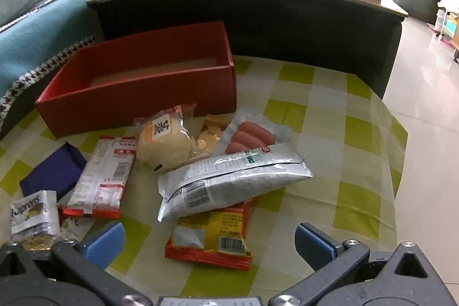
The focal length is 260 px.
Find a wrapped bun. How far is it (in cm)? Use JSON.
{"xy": [163, 141], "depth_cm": 26.3}
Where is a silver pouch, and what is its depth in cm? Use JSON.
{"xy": [228, 183], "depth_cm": 21.8}
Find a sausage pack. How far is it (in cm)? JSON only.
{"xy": [250, 134], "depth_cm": 28.8}
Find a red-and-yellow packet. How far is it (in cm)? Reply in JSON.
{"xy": [214, 235], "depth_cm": 21.6}
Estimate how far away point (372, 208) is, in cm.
22.9
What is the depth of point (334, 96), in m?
0.341
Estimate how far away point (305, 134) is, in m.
0.300
